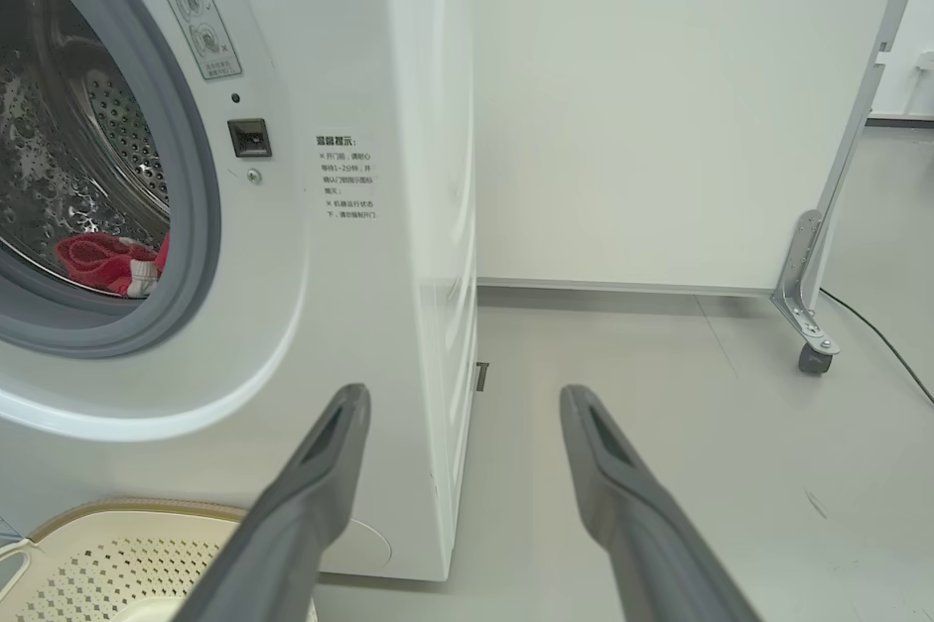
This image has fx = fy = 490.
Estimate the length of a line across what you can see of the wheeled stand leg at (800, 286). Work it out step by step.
Physical span: about 24.0 cm
Opposite edges: (794, 233), (811, 373)
Span in pixels = sqrt((811 - 794)^2 + (373 - 233)^2) = 141 px
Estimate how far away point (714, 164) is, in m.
0.760
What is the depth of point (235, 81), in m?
0.251
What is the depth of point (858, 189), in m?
1.480
